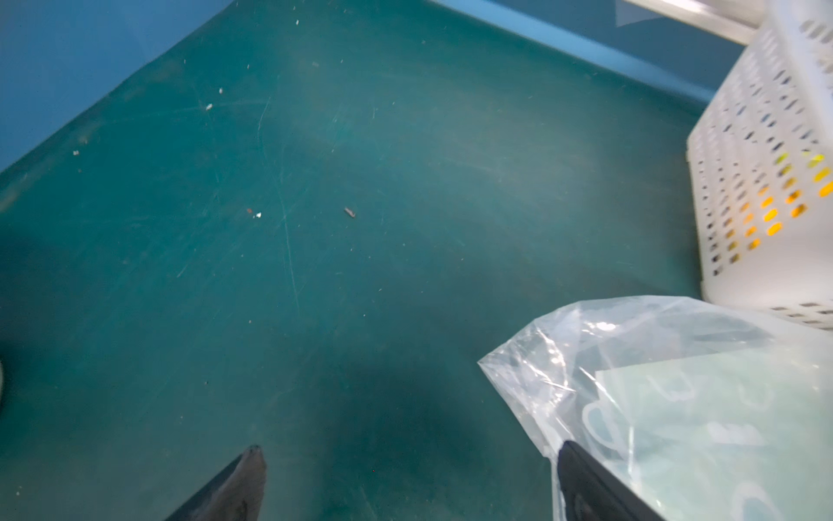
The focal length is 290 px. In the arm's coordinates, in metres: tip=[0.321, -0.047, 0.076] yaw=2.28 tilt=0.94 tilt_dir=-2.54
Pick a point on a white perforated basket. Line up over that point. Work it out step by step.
White perforated basket: pixel (743, 279)
Spot straight below the gripper: (395, 431)
Error right in the image ≈ 0.208 m
Error up in the image ≈ 0.075 m
Image right, in the arm's axes = (cos(yaw), sin(yaw)) = (cos(2.28), sin(2.28)) = (-0.651, 0.759)
Image up, in the arm's axes = (-sin(yaw), cos(yaw)) = (-0.759, -0.651)
Move = error right × image right + error up × image up = 0.208 × (-0.651, 0.759) + 0.075 × (-0.759, -0.651) = (-0.192, 0.109) m
Goal = tip + move = (0.321, -0.047) + (-0.192, 0.109) = (0.129, 0.062) m
Length of the move = √((-0.192)² + 0.109²) = 0.221 m
Lined up to begin with (within 0.02 m)? 0.221 ≥ 0.02, so no
